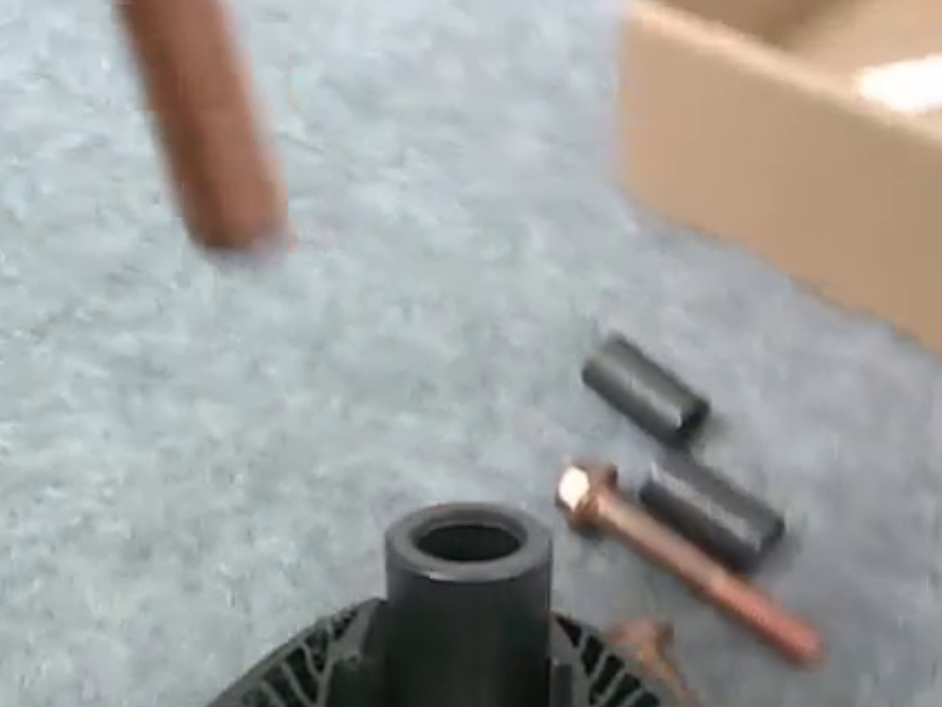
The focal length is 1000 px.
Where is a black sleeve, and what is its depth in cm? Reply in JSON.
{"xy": [468, 665], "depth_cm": 11.2}
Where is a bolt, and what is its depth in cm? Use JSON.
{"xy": [685, 564], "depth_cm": 25.2}
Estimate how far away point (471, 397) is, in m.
0.297
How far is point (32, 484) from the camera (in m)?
0.289
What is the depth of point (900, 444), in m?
0.279
